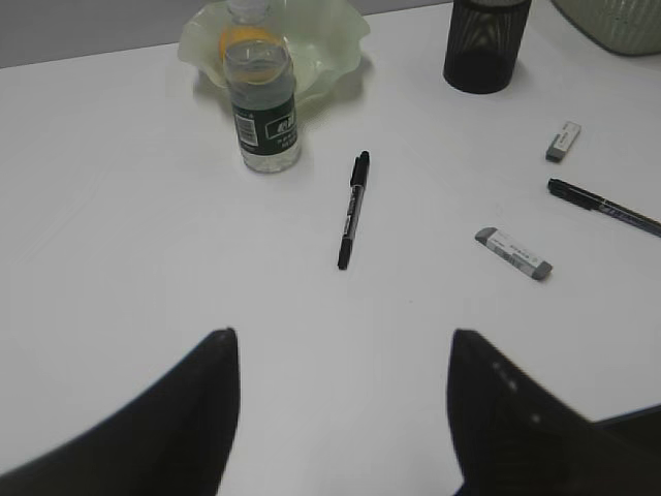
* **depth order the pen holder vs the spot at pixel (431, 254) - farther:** the pen holder
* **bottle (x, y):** (262, 102)
